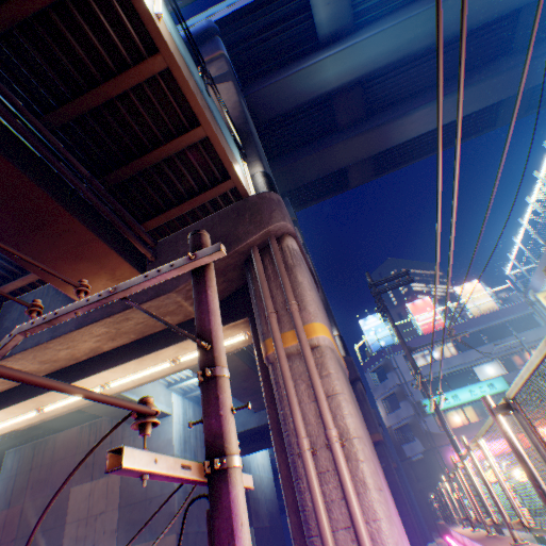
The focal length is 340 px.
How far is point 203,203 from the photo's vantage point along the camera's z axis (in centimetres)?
1008

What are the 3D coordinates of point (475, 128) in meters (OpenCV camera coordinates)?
(18.28, -13.23, 30.85)

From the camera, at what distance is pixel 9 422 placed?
11.1 metres

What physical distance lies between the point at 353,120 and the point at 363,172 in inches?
231

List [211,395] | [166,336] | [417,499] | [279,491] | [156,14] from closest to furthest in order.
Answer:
[211,395], [156,14], [166,336], [417,499], [279,491]

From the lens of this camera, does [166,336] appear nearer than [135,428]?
No

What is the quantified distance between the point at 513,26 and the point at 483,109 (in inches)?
252

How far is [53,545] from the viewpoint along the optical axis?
55.0 feet

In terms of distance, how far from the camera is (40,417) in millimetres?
11595

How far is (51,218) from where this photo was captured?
23.7 feet

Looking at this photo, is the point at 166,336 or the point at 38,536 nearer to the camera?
the point at 166,336

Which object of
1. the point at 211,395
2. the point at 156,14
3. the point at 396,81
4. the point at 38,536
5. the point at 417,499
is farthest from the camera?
the point at 417,499

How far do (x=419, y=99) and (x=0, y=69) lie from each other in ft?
91.4

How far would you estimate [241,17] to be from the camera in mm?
19931

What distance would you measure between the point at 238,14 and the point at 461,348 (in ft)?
120

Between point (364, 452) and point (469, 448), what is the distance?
1686mm

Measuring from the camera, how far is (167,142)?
8178mm

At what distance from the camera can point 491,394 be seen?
33.7m

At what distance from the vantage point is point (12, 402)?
10.5 m

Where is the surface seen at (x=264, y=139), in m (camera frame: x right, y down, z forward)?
(-0.74, -10.77, 26.67)

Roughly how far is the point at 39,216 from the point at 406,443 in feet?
126

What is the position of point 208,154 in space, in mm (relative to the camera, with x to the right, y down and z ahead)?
(-1771, -3207, 8906)
